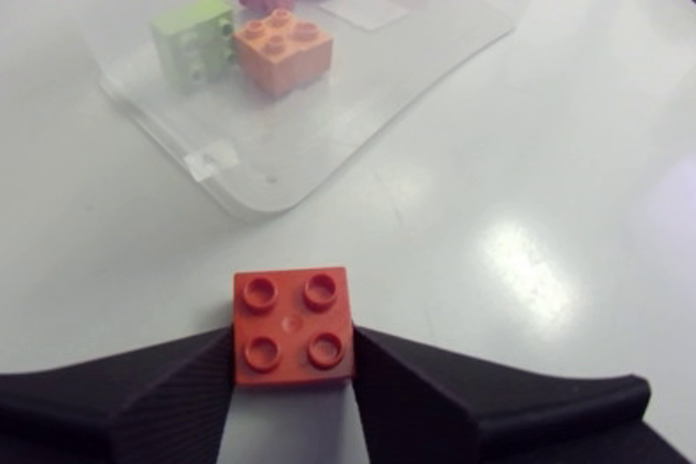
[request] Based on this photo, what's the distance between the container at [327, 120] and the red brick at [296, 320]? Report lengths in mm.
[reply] 95 millimetres
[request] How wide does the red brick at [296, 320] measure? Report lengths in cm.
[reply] 3.1 centimetres
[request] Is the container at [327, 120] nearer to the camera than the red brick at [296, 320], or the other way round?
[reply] The red brick
